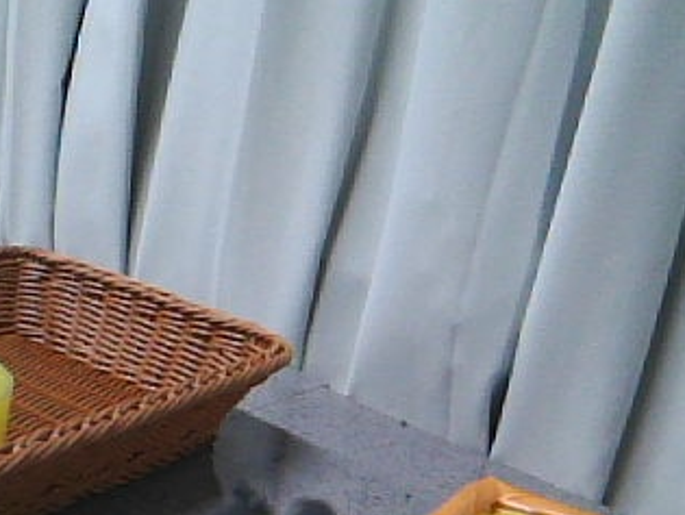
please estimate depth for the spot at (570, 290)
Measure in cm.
About 67.5 cm from the camera.
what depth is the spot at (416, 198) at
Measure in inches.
The camera is 27.9 in from the spot at (416, 198).
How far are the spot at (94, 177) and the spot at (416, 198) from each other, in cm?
Around 30.4 cm.
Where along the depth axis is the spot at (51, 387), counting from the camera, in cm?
Approximately 63.2 cm.
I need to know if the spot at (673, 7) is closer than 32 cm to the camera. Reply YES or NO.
NO
